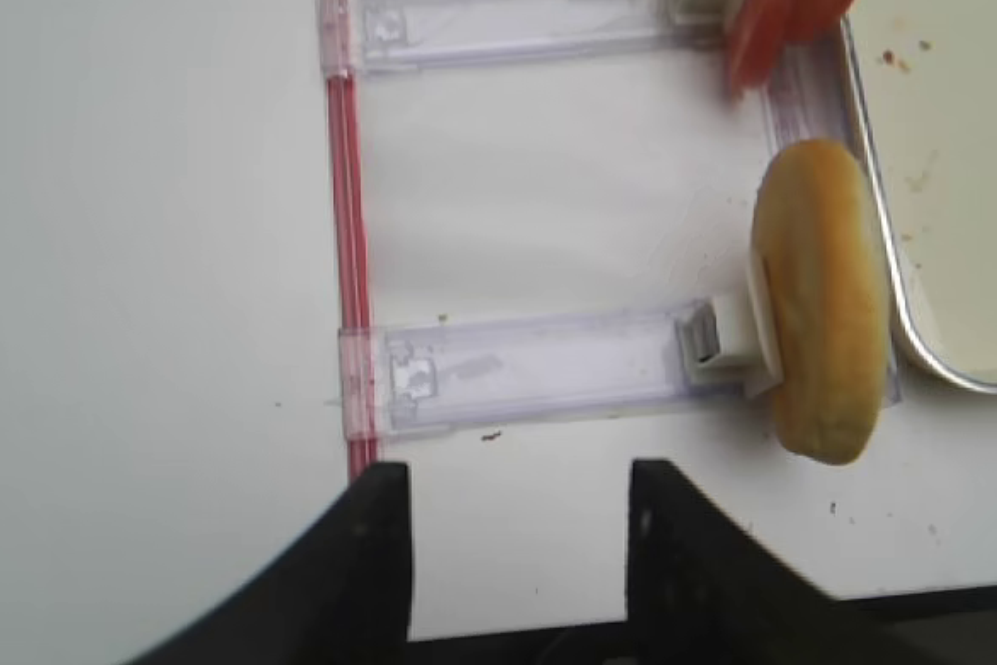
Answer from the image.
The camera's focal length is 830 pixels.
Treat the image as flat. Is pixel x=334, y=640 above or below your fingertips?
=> In the image, pixel x=334, y=640 is below the fingertips.
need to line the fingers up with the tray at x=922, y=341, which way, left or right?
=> Hmm, right.
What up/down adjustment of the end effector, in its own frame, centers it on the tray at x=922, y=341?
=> Move 43 mm down.
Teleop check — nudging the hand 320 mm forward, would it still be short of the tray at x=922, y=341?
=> no
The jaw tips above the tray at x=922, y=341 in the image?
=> No.
